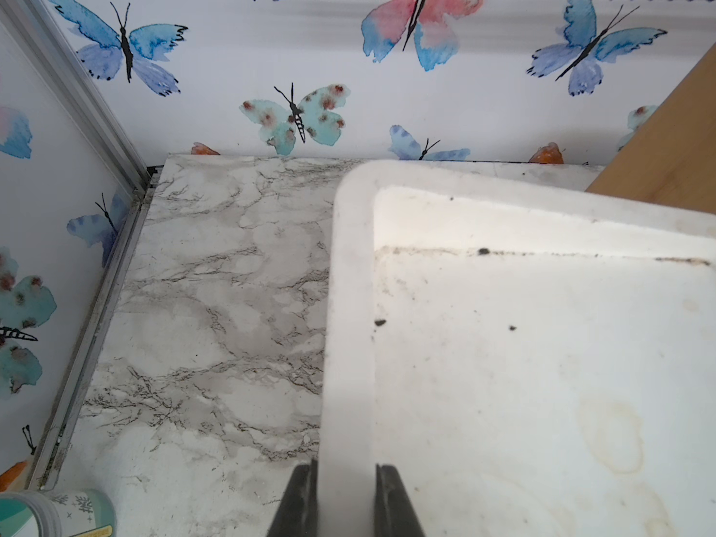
Is the small jar less than 0.21 m away from the gripper tips or not? Return a boolean.
False
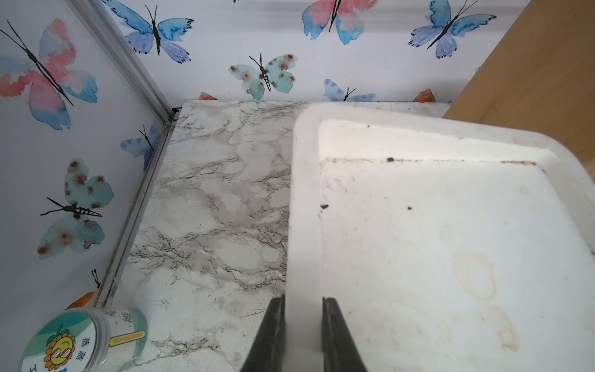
Is the small jar less than 0.67 m away from the gripper tips or not? Return a boolean.
True
